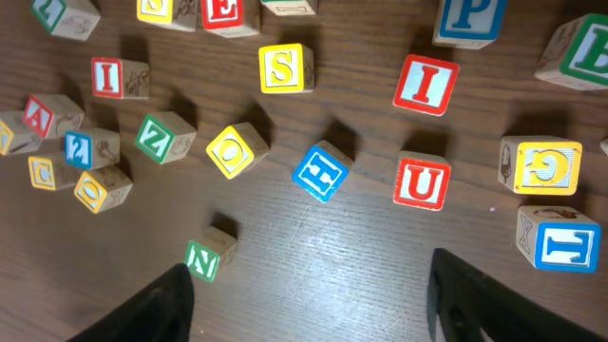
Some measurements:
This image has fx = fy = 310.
what in-plane offset gets the end effector aligned with the yellow block at 281,57 in the wrist cam view
(in cm) A rough figure will do. Say it as you would aloud.

Left one centimetre / up five centimetres.

I'm aiming for the blue-framed block at 319,174: left or right from here?

Right.

What side-to-side motion aligns the claw with the green-faced cube at 167,134 in cm? A rough figure will do. Say it as you would aloud.

Left ten centimetres.

What forward distance along the gripper's axis separates the fingertips from the blue-framed block at 319,174 in cm? A rough figure will do. Say it as you would aloud.

Twelve centimetres.

I need the approach-axis distance from the fingertips to the green-faced cube at 167,134. (in cm) A rough figure will do. Say it as you would aloud.

Fifteen centimetres.

How much more forward travel do the fingers need to be level with the yellow block at 281,57 in cm? A rough figure will do. Say it as you would aloud.

Fourteen centimetres.

